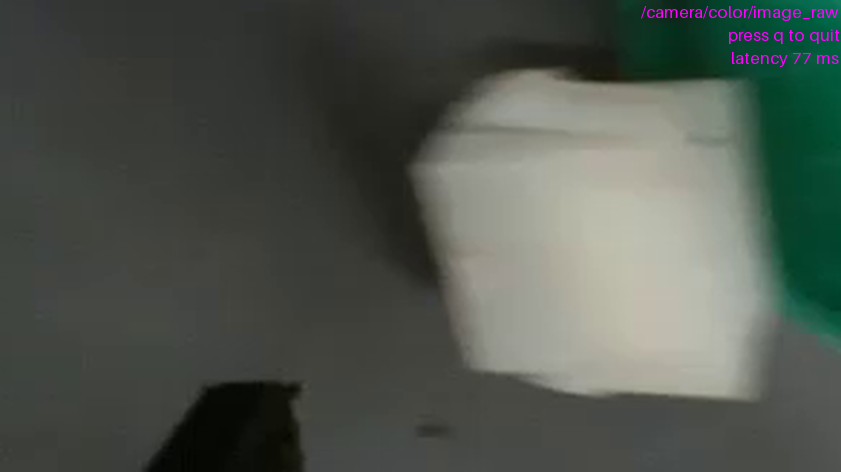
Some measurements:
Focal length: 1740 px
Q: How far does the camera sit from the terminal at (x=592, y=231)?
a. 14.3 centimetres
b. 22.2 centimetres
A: a.
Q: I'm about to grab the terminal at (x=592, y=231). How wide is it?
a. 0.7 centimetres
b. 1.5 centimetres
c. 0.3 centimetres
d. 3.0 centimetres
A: d.
